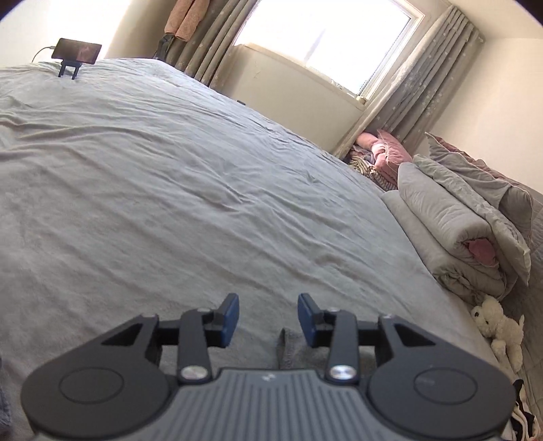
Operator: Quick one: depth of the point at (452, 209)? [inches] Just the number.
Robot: 25.9
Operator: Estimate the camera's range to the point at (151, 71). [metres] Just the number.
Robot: 0.854
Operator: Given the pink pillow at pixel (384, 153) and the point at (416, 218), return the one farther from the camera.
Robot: pink pillow at pixel (384, 153)
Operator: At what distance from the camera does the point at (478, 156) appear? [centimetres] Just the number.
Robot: 128.8
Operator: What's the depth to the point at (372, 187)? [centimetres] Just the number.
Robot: 116.1
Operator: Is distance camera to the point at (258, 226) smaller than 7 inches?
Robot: no
